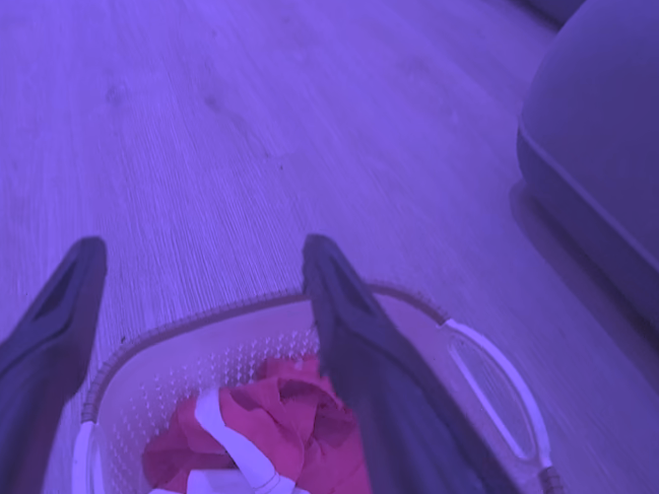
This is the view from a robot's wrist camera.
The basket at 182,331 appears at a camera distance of 0.392 metres.
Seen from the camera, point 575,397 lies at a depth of 0.602 metres.
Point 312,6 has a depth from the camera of 1.124 metres.
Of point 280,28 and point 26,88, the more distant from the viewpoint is point 280,28.
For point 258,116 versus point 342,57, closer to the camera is point 258,116.
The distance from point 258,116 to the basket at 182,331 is 0.526 metres.
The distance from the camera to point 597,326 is 0.666 metres.
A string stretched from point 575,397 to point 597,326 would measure 0.107 metres.
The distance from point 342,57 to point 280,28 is 0.167 metres.
